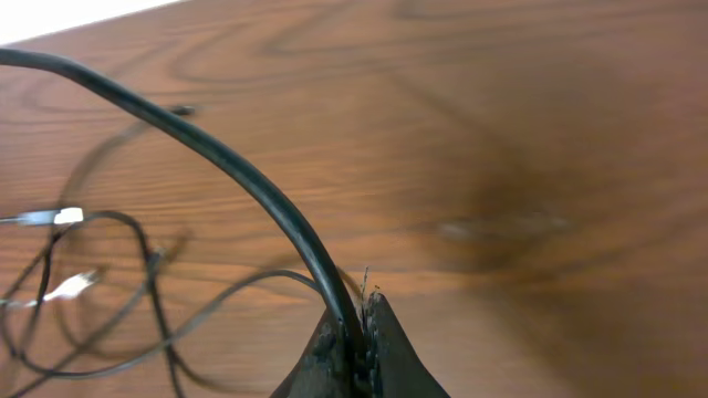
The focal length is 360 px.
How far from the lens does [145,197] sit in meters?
0.327

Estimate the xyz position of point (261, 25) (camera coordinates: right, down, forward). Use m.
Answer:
(-0.092, -0.177, 0.371)

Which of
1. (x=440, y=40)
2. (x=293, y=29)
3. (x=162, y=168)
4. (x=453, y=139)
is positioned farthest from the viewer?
(x=293, y=29)

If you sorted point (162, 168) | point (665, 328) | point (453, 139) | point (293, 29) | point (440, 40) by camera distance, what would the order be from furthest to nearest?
point (293, 29), point (162, 168), point (440, 40), point (453, 139), point (665, 328)

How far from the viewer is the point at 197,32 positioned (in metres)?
0.391

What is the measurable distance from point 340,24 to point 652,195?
0.945 ft

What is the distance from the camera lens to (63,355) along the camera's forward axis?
0.948 feet

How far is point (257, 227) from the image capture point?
0.289 meters

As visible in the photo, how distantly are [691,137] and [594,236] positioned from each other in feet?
0.313

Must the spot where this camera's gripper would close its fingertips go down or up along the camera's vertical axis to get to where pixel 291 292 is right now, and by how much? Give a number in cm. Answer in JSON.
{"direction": "down", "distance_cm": 3.5}

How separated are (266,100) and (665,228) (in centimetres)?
31.7

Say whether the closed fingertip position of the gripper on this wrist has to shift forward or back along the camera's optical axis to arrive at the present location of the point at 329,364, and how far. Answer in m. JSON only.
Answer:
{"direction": "back", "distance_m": 0.030}

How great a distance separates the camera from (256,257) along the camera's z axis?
0.280 metres

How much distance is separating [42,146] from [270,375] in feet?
1.175

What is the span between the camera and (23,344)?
302mm

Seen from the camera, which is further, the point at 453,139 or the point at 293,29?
the point at 293,29

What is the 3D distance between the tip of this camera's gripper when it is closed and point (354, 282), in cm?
16.3

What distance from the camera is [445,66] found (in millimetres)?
301

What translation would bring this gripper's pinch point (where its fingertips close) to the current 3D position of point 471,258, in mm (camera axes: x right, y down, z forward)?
(82, 7, 148)

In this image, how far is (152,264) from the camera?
11.79 inches

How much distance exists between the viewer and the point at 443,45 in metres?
0.309

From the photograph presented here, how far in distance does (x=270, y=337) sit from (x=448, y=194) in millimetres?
165

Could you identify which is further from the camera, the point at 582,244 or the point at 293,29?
the point at 293,29

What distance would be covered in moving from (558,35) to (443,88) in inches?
3.96

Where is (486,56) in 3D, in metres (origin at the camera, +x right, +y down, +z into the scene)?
(0.112, -0.116, 0.295)

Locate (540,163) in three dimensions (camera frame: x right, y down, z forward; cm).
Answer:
(13.5, -2.4, 25.4)
